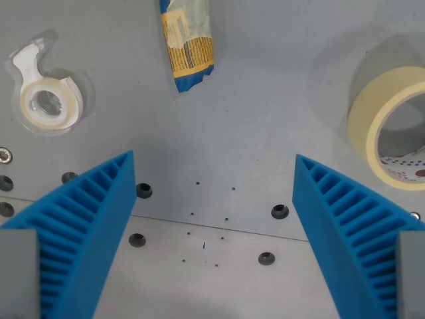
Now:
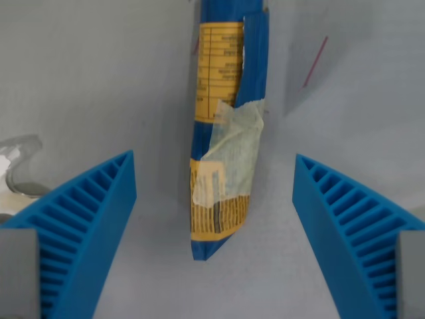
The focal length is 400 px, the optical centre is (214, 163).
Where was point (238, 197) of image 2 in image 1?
[201, 38]
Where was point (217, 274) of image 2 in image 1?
[206, 120]
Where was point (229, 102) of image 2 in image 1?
out of view
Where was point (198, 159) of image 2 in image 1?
[165, 11]
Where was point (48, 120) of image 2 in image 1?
[58, 14]
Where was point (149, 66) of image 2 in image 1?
out of view
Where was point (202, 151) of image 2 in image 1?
[166, 4]
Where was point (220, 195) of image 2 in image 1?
[186, 36]
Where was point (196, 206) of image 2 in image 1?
[171, 49]
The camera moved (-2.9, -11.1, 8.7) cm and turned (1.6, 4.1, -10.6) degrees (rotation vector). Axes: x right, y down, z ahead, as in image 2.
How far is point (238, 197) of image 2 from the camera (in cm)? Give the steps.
Same point in image 1: (201, 38)
Lens distortion: small
Corrected for the turn = (201, 38) rotated by (-1.6, -4.1, 10.6) degrees = (195, 47)
Disparity in y = 47 - 197 = -150 px
Pixels from centre = 47 - 163 = -116 px
Depth = (focal length × move down - pixels from centre × move ahead) / disparity = (400 × (-11.1) - (-116) × 8.7) / (-150) = (-4440 - (-1009.2)) / (-150) = -3430.8 / (-150) = 22.9 cm
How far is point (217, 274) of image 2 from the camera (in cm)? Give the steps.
Same point in image 1: (206, 120)
Lens distortion: small
Corrected for the turn = (206, 120) rotated by (-1.6, -4.1, 10.6) degrees = (185, 128)
Disparity in y = 128 - 274 = -146 px
Pixels from centre = 128 - 163 = -35 px
Depth = (focal length × move down - pixels from centre × move ahead) / disparity = (400 × (-11.1) - (-35) × 8.7) / (-146) = (-4440 - (-304.5)) / (-146) = -4135.5 / (-146) = 28.3 cm
